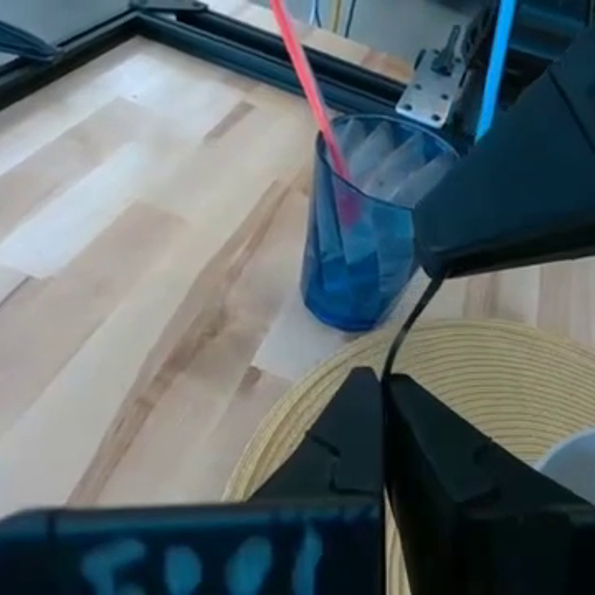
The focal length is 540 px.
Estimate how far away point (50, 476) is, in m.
0.25
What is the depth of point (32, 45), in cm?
44.0
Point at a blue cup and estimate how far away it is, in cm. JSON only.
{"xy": [359, 255], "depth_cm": 29.9}
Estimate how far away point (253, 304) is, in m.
0.35
